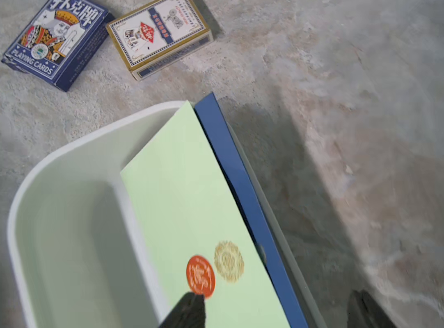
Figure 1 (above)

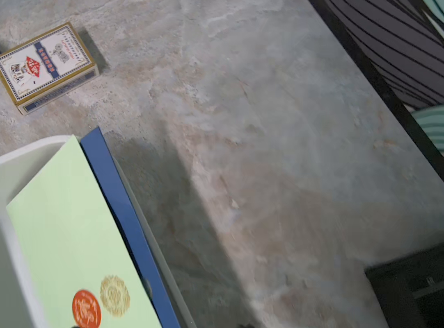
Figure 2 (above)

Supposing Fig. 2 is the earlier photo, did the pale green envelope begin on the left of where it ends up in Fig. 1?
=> yes
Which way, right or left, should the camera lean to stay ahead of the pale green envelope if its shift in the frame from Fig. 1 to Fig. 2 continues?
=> left
